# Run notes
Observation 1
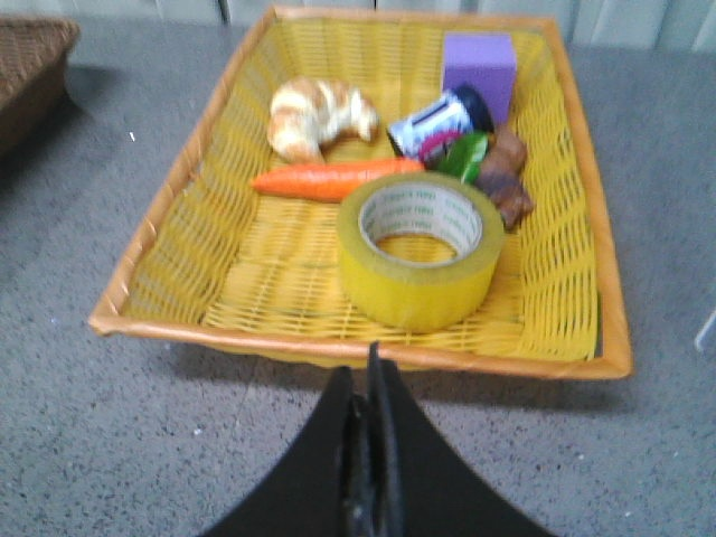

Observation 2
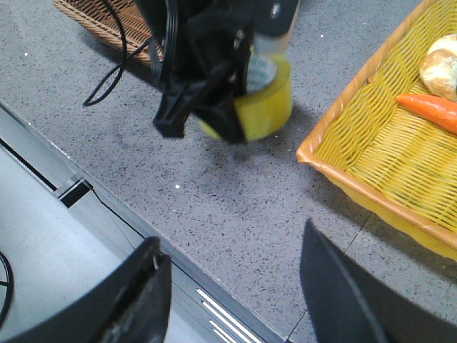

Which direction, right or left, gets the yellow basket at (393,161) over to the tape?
left
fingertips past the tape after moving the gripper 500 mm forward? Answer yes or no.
yes
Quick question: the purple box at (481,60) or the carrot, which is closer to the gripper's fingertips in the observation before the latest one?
carrot
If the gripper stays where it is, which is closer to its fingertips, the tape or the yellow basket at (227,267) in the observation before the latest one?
tape
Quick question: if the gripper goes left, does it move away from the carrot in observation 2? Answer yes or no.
yes
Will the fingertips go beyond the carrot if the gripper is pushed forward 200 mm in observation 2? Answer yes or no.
no
